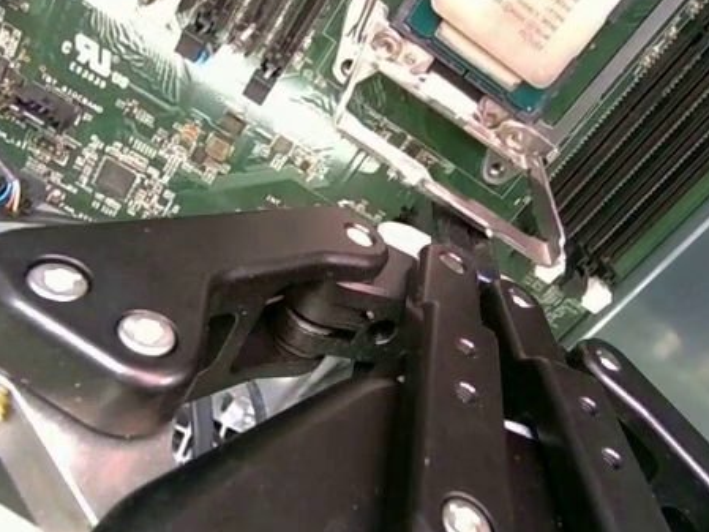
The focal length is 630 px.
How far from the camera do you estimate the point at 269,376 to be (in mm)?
108

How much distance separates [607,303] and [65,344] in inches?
6.88

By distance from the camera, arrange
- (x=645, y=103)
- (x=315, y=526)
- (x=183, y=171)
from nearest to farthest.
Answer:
(x=315, y=526) < (x=645, y=103) < (x=183, y=171)

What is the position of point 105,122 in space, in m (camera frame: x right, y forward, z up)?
(-0.078, 0.201, 0.045)

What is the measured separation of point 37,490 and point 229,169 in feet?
0.483

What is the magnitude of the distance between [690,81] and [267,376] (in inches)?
5.99

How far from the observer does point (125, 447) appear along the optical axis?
70 mm

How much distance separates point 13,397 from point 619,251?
0.186 metres

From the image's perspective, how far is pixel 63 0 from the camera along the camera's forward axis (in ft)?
0.600

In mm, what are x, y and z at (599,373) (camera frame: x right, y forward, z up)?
(45, 112, -20)

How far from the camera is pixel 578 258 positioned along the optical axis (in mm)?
199

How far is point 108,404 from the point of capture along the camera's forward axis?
0.067m

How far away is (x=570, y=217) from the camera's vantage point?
0.201 m

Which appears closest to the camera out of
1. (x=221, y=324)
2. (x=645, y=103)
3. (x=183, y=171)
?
(x=221, y=324)

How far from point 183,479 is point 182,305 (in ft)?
0.075

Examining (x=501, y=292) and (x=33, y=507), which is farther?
(x=501, y=292)

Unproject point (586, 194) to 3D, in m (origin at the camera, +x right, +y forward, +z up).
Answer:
(0.074, 0.196, 0.023)

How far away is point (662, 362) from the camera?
18.2 cm

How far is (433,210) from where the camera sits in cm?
15.1

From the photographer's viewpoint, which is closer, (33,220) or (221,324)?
(221,324)

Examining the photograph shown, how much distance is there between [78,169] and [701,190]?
203 mm

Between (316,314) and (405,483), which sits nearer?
(405,483)

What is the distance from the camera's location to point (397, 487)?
0.067m
